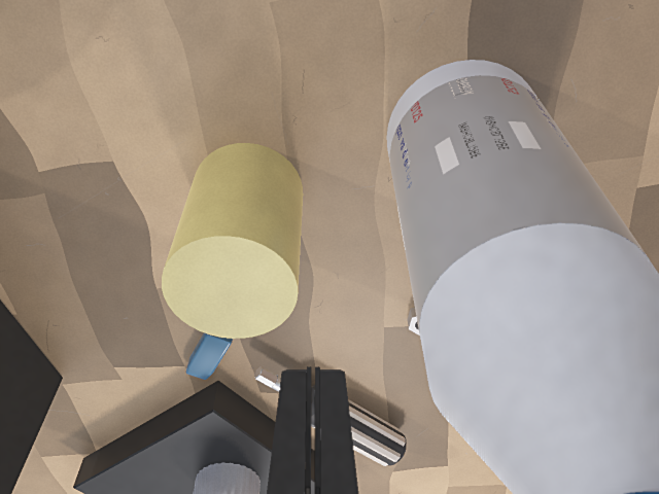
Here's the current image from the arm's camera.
<question>How far would my fingertips travel in a straight line to get to the spot at [356, 444]? Use centimetres. Digits only.</question>
<answer>18.5</answer>
<question>How far would my fingertips travel in a straight line to get to the box at [184, 447]? Use centimetres. Digits only.</question>
<answer>19.9</answer>
<question>How far would my fingertips travel in a straight line to get to the cylinder at [237, 244]? Use centimetres. Digits only.</question>
<answer>5.7</answer>
<question>How far would my fingertips travel in a straight line to get to the plug at [207, 355]? Use centimetres. Digits only.</question>
<answer>15.8</answer>
<question>How far would my fingertips travel in a straight line to get to the bottle at [525, 288]? Use centimetres. Digits only.</question>
<answer>5.8</answer>
